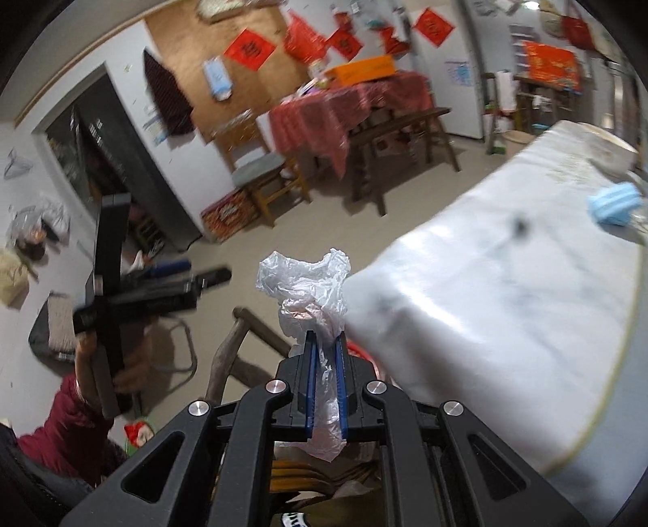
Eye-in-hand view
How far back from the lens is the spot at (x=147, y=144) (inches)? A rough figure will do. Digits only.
50

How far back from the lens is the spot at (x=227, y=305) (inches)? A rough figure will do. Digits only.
52

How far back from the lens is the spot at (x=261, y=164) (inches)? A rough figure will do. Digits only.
60

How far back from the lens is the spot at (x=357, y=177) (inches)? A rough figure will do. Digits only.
59

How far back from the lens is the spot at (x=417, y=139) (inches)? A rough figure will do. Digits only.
69

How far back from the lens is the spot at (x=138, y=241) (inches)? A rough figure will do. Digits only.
87

